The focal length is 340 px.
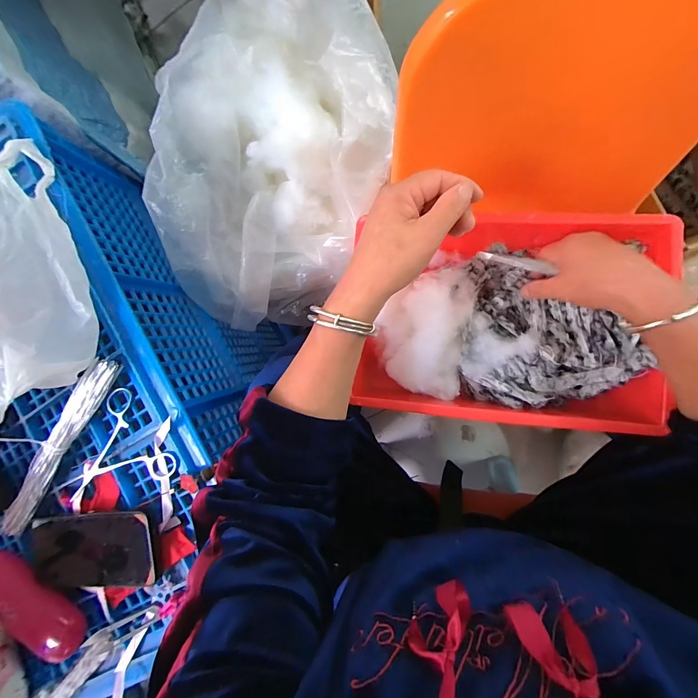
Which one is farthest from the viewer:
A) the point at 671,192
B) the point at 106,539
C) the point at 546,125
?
the point at 671,192

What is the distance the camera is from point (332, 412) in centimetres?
30.8

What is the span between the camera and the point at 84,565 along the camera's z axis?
0.430 metres

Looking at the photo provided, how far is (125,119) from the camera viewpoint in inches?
21.69

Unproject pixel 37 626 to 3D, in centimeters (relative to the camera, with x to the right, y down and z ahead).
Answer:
(-34.9, 31.1, 38.0)

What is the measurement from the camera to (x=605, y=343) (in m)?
0.390

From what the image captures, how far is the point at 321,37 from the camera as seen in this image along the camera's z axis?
0.465 metres

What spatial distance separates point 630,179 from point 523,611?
0.448 metres

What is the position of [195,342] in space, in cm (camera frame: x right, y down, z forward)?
(-21.5, -0.9, 47.6)

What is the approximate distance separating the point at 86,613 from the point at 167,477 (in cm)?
18.4

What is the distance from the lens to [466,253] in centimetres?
48.2

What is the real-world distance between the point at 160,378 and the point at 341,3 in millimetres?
518

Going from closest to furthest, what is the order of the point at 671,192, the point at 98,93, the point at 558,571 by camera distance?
the point at 558,571 → the point at 98,93 → the point at 671,192

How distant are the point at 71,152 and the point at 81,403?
13.16 inches

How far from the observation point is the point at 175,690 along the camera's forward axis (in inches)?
7.84

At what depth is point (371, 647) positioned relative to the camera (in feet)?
0.750

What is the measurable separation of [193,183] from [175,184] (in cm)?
2.4

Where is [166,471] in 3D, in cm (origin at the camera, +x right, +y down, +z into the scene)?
(-19.6, 13.3, 36.5)

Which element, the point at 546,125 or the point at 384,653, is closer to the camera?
the point at 384,653

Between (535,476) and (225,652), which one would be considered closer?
(225,652)

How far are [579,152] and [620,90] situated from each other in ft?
0.219

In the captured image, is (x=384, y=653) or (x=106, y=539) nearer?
(x=384, y=653)

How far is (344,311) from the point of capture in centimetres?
28.1
